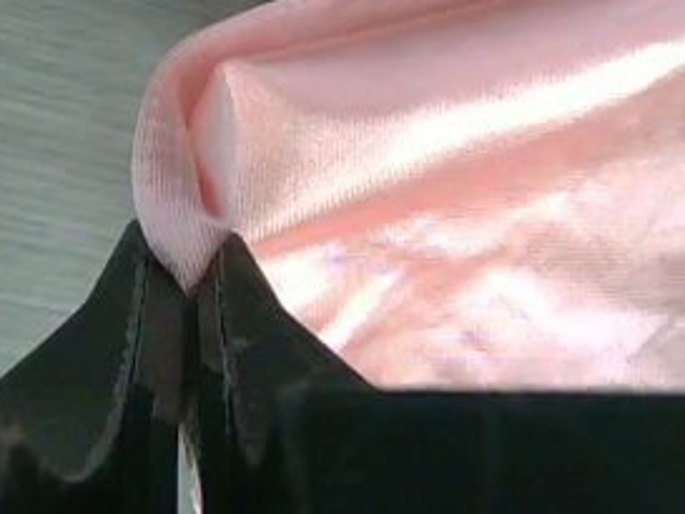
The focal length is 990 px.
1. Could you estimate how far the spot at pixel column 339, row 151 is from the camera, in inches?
7.2 in.
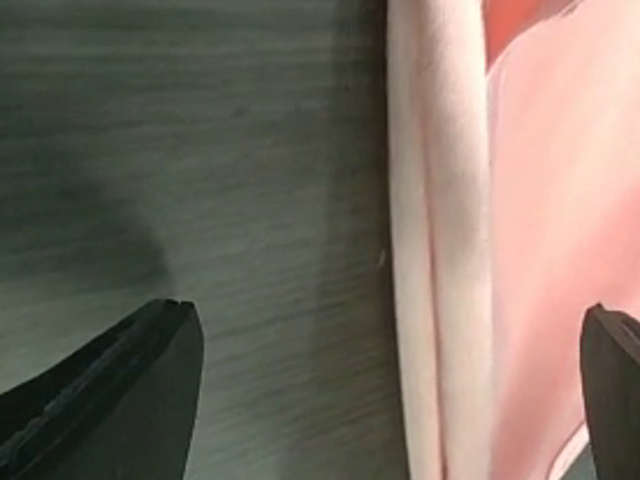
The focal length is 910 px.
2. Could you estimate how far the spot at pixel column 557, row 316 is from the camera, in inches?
10.2 in.
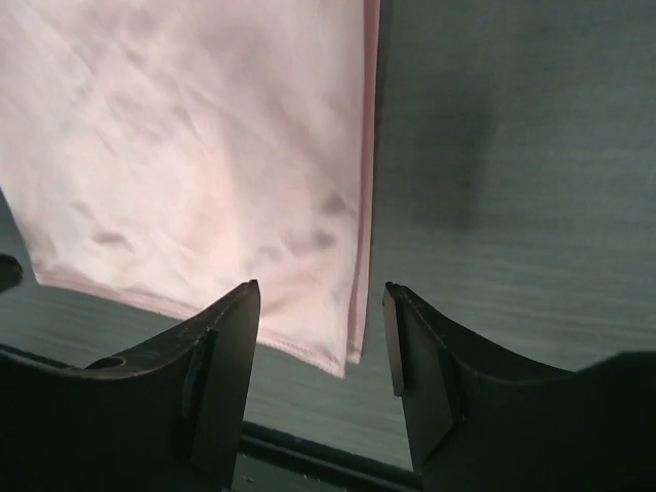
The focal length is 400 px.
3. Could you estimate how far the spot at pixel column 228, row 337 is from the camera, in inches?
4.2 in.
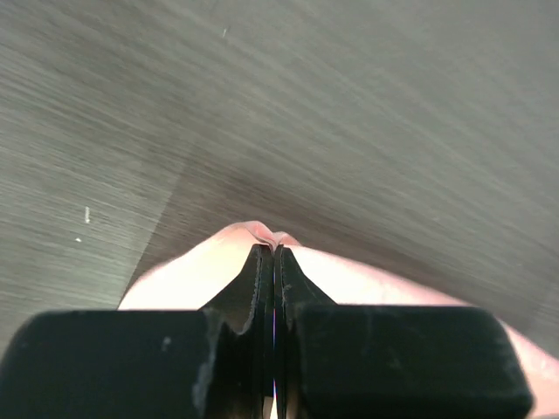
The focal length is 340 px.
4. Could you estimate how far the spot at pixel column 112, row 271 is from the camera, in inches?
9.2 in.
